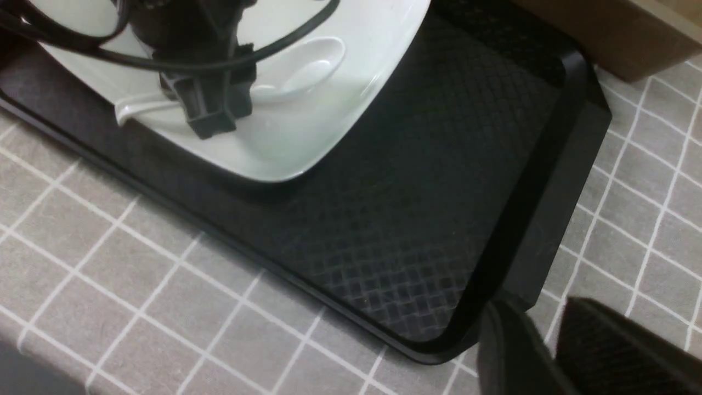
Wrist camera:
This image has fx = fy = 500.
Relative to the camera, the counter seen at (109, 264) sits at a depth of 316 millimeters.
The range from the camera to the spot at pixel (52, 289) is 305 millimeters.
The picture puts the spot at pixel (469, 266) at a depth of 353 millimeters.
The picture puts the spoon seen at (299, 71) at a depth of 356 millimeters.
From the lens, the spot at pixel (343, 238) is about 344 millimeters away.
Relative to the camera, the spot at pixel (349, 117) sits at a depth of 358 millimeters.
